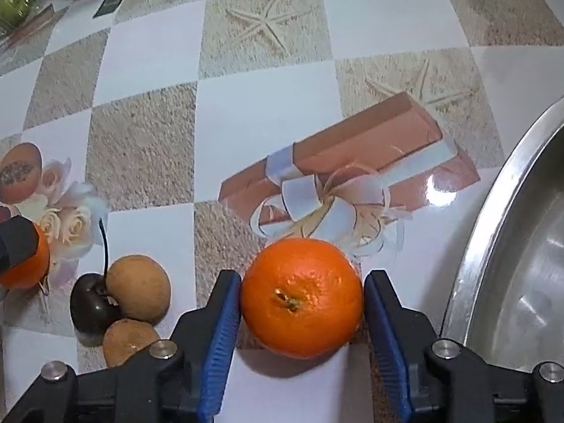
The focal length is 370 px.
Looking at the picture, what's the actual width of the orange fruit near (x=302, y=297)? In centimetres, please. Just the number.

3.8

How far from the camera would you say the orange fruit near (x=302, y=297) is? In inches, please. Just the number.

4.1

